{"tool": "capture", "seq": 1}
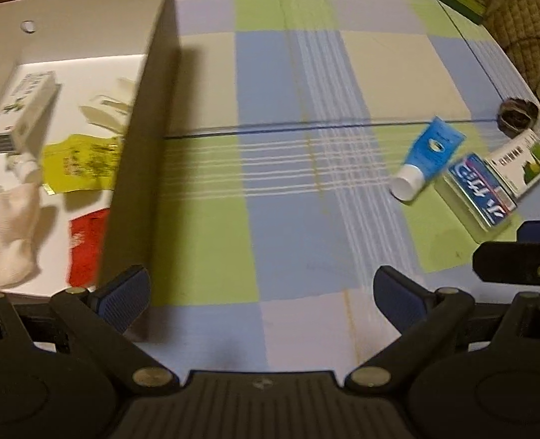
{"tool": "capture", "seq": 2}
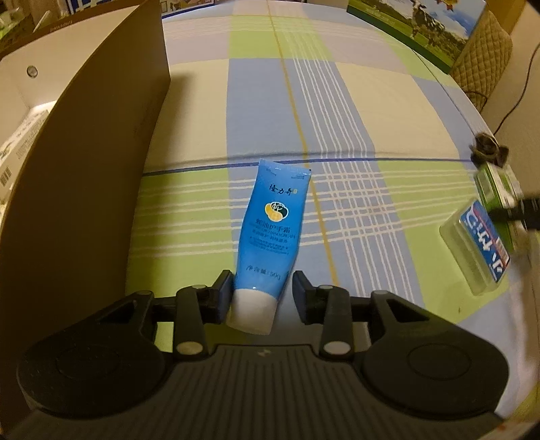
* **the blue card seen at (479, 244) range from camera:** 0.16 m.
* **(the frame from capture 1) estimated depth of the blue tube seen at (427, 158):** 0.34 m.
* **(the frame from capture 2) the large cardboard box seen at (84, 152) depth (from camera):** 0.10 m.
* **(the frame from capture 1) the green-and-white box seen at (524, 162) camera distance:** 0.34 m.
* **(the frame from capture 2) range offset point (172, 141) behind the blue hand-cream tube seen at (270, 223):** 0.04 m.
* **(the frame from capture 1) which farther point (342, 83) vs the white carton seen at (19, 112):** Point (342, 83).
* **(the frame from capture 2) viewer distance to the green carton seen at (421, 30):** 0.32 m.
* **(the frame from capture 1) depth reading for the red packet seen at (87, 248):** 0.27 m.
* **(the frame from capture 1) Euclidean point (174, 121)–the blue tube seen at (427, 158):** 0.26 m.
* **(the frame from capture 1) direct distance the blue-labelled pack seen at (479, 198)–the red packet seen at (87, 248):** 0.34 m.
